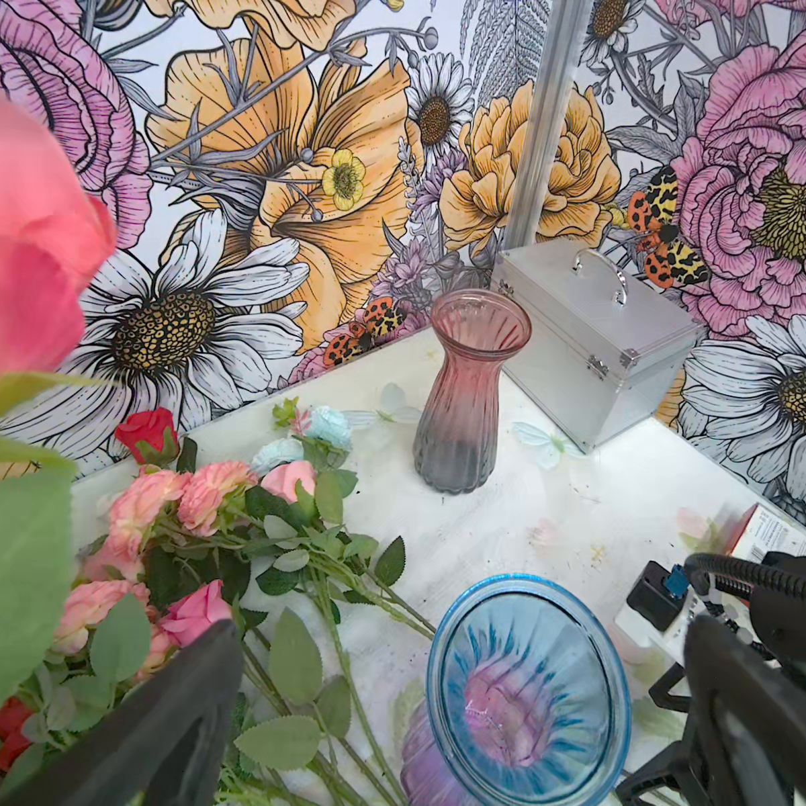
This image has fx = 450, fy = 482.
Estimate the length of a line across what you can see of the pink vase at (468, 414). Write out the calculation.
Real size ≈ 22.2 cm
Edge pixels: (459, 492), (485, 290)
Size in pixels = √((485 − 459)² + (492 − 290)²) = 204 px
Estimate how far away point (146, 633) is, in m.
0.334
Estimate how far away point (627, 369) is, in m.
0.534
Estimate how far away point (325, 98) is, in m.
0.477
